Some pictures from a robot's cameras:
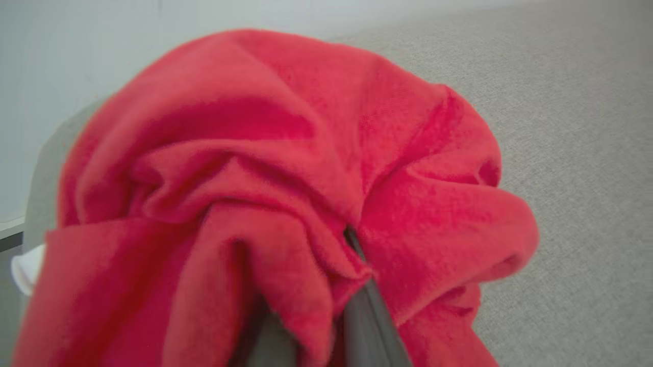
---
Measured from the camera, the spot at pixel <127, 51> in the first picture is 29.4 cm away.
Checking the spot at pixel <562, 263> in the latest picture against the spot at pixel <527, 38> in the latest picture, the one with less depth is the spot at pixel <562, 263> in the latest picture.
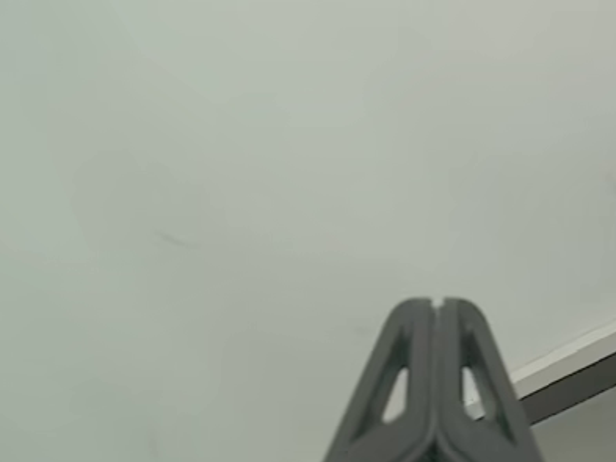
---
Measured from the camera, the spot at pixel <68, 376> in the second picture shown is 81.1 cm away.
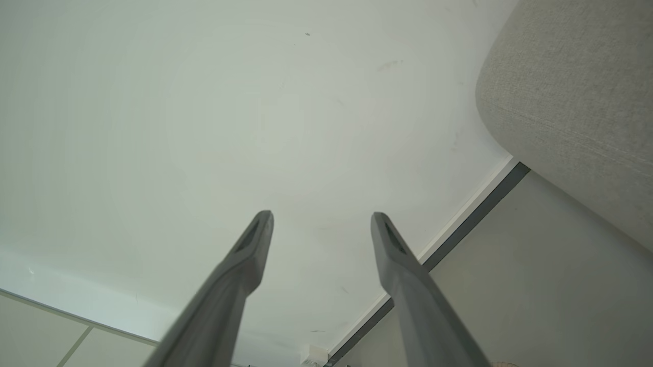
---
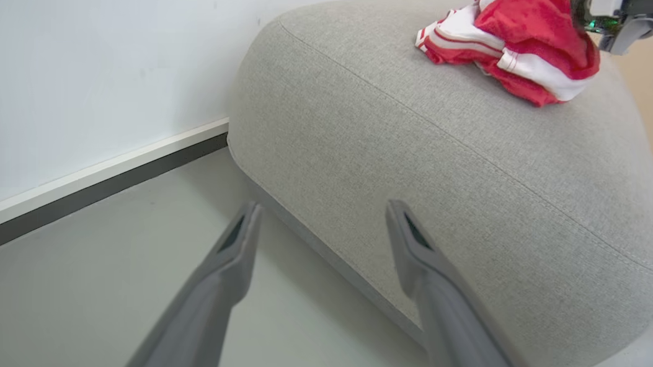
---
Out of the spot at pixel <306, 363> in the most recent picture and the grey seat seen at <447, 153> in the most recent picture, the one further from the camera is the spot at pixel <306, 363> in the most recent picture.
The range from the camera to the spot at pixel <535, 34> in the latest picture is 29.8 cm.
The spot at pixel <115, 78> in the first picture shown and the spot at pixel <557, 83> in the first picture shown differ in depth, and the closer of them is the spot at pixel <557, 83> in the first picture shown.
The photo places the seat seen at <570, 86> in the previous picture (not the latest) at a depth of 21.2 cm.
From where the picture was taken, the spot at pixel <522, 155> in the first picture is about 16.2 cm away.
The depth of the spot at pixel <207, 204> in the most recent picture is 55.1 cm.
